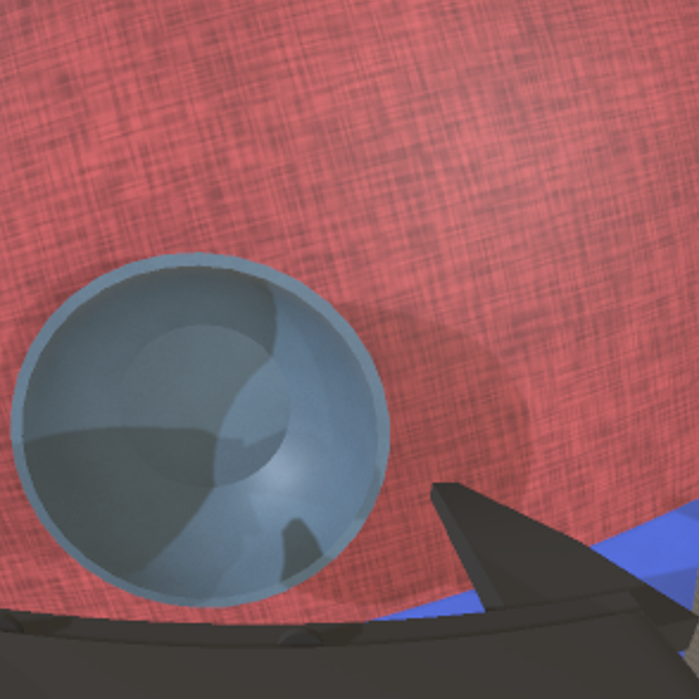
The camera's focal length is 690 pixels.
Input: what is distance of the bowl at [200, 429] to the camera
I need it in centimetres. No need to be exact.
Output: 19 cm.
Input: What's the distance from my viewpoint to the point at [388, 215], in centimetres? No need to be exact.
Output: The camera is 19 cm from the point at [388, 215].
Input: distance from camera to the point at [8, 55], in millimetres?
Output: The point at [8, 55] sits about 163 mm away.
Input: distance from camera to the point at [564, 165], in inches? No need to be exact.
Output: Looks like 8 in.
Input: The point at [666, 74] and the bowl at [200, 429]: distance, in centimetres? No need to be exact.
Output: My estimate is 18 cm.
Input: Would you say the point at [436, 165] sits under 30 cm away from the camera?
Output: yes
